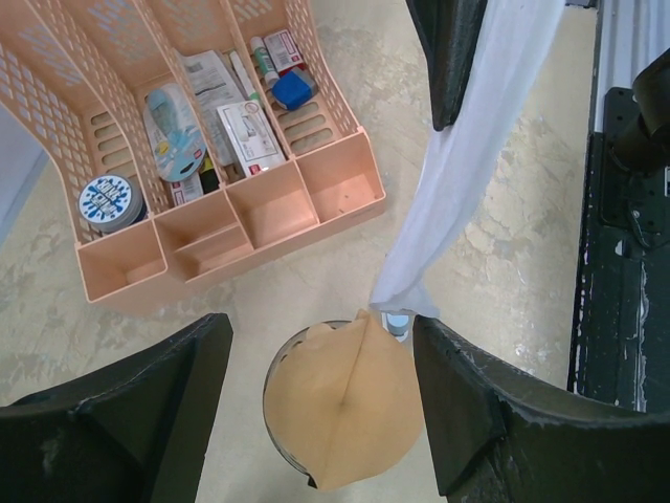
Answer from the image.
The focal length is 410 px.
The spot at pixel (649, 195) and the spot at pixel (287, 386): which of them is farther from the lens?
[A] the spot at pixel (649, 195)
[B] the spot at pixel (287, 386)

A

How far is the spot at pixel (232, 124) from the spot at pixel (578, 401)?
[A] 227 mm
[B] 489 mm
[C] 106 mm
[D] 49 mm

B

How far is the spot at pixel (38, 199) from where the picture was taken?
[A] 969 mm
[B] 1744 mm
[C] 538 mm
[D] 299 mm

C

